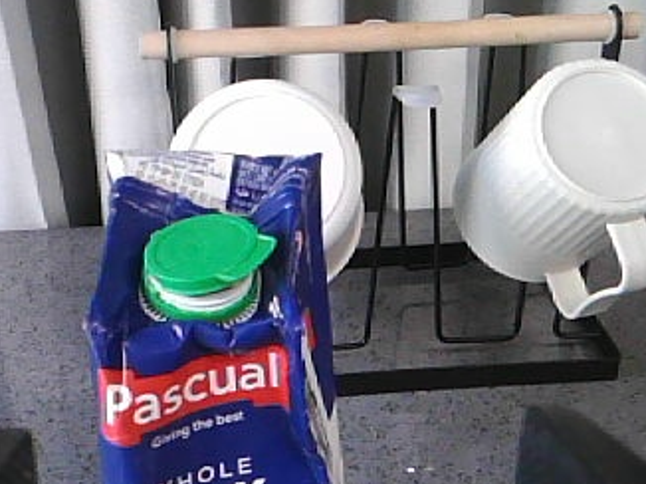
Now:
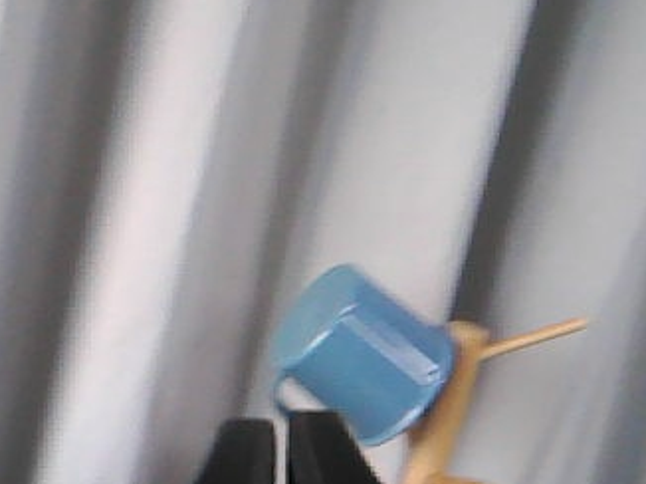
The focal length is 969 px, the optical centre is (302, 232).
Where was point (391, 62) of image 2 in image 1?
out of view
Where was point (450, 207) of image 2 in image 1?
out of view
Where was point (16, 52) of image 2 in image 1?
out of view
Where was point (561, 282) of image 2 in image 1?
out of view
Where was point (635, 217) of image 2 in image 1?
out of view
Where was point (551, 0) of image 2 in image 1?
out of view
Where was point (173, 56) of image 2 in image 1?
out of view
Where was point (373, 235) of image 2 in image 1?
out of view
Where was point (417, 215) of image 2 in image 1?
out of view
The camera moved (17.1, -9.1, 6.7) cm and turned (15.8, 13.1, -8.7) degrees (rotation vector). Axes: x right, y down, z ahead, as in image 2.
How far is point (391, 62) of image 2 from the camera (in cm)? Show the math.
Same point in image 1: out of view, so can't triangulate
Estimated depth ≈ 59.4 cm
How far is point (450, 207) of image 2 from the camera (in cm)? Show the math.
Same point in image 1: out of view, so can't triangulate
Estimated depth ≈ 60.5 cm
